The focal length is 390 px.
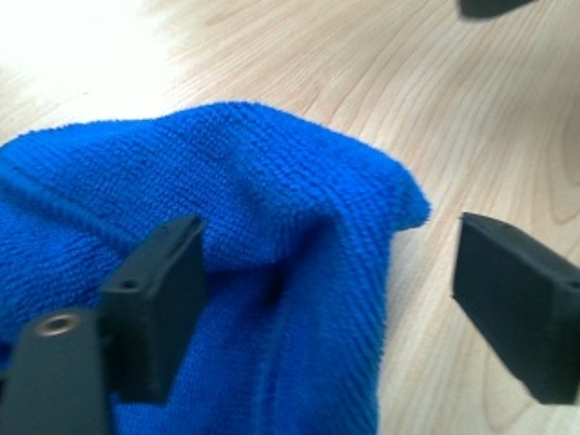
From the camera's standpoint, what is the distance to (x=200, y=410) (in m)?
0.12

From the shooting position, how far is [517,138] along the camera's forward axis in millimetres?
205

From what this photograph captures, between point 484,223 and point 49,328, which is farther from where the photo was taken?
point 484,223

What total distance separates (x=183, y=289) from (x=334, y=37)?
0.22 meters

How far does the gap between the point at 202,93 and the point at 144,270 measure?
157mm

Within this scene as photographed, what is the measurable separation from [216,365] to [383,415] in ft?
0.18

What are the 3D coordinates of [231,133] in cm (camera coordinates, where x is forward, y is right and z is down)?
(11.6, -1.7, -2.5)

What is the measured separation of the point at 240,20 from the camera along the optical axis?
0.25 meters

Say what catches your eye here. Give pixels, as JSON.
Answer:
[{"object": "cloth", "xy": [178, 173]}]

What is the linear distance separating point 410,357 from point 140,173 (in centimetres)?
10.8

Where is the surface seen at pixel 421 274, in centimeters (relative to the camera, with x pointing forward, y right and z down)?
(15.6, 5.2, 2.3)

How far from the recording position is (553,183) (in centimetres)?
18.9

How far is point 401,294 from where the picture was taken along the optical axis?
150 millimetres

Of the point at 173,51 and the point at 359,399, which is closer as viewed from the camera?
the point at 359,399

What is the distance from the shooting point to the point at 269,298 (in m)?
0.14

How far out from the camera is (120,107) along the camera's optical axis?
19.8 cm

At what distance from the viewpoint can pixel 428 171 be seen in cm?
18.8

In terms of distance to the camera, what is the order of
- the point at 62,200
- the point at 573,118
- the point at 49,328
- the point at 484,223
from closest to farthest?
the point at 49,328 < the point at 484,223 < the point at 62,200 < the point at 573,118
